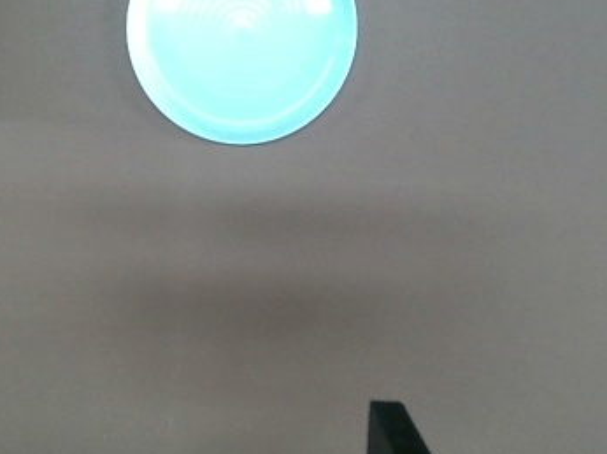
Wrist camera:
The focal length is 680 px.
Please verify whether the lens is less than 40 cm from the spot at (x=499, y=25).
No.

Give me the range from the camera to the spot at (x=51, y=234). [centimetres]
Maybe 57.2 cm.

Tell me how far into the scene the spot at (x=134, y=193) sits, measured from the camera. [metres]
Close to 0.571 m.

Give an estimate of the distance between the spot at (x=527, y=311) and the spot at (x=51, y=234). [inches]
About 16.5 in, straight-line.

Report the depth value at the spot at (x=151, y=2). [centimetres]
Depth: 53.1 cm.

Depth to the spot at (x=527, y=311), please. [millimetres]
Approximately 622 mm.

